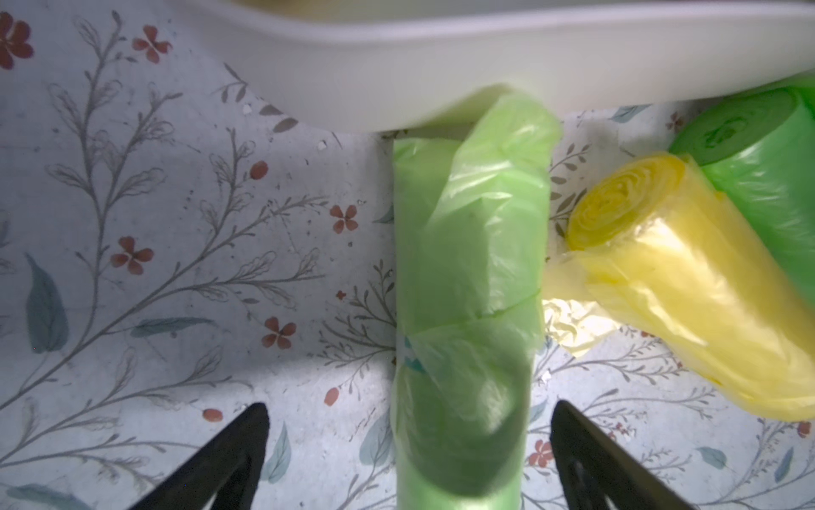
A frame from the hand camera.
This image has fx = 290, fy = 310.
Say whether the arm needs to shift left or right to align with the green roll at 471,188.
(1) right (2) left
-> (1) right
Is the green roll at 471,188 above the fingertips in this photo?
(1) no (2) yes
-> (2) yes
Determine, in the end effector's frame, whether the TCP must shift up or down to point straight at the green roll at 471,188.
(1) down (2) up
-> (2) up
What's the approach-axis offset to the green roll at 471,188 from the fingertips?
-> 2.2 cm
